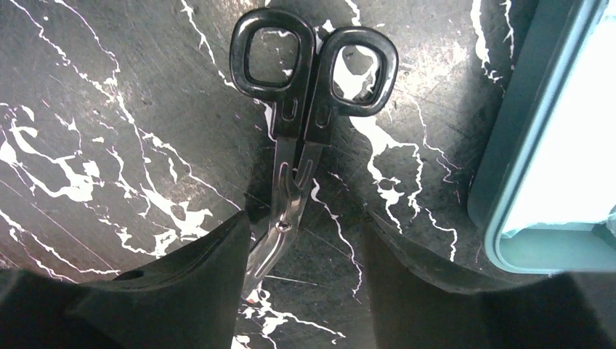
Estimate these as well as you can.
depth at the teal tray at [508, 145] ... 4.8 inches.
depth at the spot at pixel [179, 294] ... 2.7 inches.
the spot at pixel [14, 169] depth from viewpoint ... 5.4 inches.
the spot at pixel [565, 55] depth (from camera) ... 3.8 inches.
